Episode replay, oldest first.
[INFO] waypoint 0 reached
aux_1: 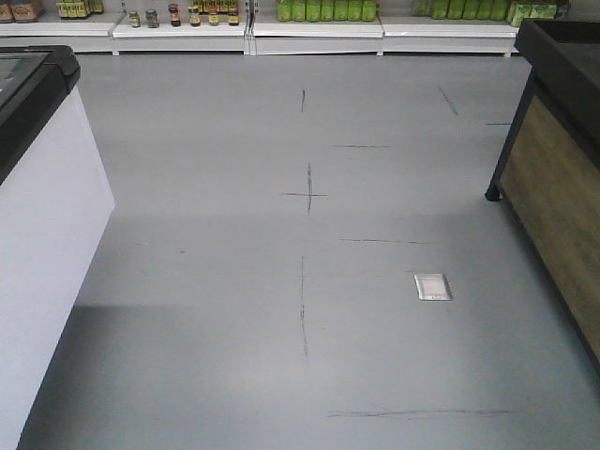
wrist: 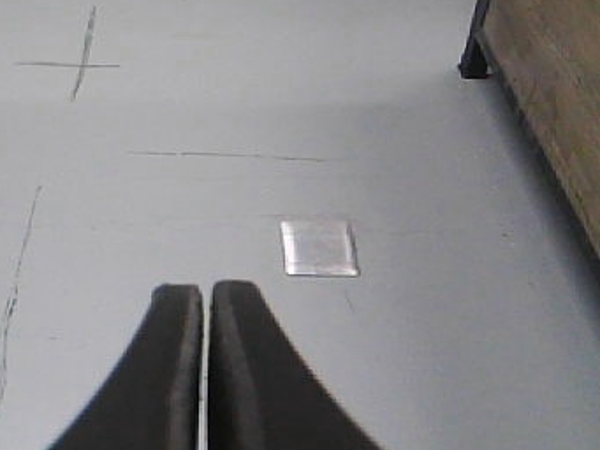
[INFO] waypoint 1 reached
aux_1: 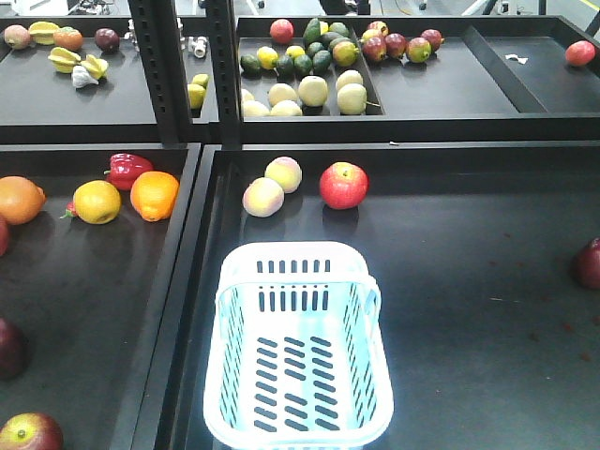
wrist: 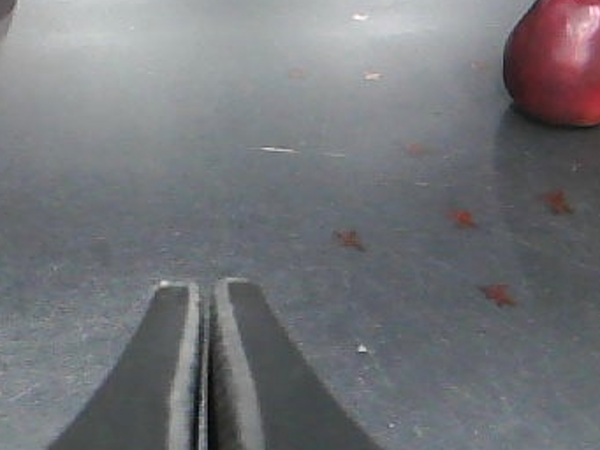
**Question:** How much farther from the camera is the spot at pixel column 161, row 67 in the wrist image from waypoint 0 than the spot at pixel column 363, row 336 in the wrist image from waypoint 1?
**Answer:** 1.37 metres

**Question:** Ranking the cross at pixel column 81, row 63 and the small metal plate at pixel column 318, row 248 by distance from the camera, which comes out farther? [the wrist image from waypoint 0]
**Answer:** The cross

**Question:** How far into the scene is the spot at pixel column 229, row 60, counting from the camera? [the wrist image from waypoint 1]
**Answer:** 0.59 metres

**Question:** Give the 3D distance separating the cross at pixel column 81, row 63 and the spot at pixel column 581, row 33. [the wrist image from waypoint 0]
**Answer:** 0.98 metres

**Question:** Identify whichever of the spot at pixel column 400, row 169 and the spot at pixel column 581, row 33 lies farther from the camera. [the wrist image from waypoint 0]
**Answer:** The spot at pixel column 400, row 169

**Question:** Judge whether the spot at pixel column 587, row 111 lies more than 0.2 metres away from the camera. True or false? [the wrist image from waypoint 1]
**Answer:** True

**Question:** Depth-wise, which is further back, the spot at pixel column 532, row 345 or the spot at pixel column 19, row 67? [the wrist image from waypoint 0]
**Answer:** The spot at pixel column 19, row 67

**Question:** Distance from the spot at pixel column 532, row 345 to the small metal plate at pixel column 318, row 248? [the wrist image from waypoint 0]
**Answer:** 0.34 metres

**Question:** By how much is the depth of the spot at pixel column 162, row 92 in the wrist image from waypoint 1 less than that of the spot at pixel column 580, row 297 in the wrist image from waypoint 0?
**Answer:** 0.86 metres

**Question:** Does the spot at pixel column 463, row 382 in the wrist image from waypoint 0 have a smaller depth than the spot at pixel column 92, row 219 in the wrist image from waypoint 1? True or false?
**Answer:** False

